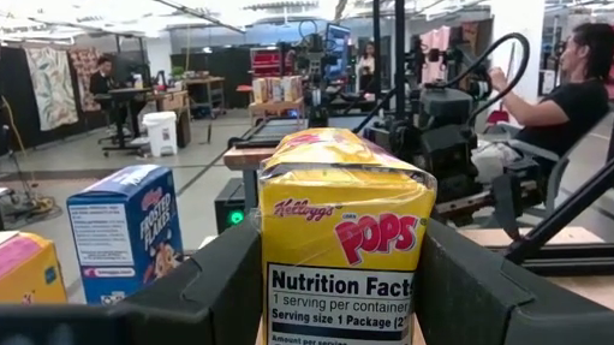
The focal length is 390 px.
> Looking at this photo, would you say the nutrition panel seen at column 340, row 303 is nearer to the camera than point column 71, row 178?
yes
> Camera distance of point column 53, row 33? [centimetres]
Close to 546.0 centimetres.
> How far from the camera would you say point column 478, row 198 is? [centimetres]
That's 45.6 centimetres.
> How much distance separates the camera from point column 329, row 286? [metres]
0.089 metres.
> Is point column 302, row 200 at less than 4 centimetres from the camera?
no
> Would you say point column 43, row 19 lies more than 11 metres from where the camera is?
no
